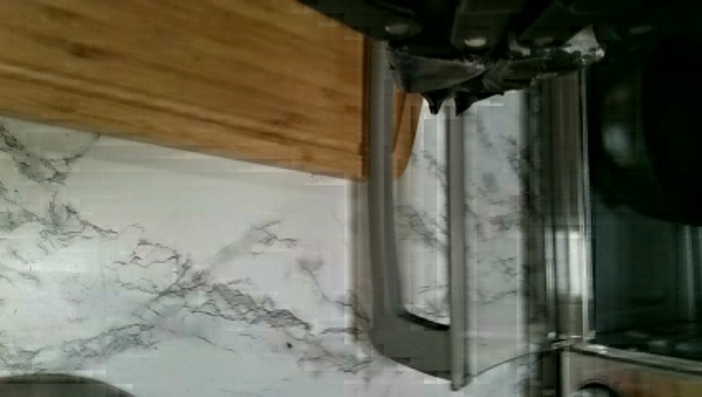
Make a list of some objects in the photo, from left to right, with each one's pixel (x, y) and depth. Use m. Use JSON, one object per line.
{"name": "wooden cutting board", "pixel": [282, 83], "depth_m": 0.313}
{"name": "dark round object", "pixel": [646, 128], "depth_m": 0.386}

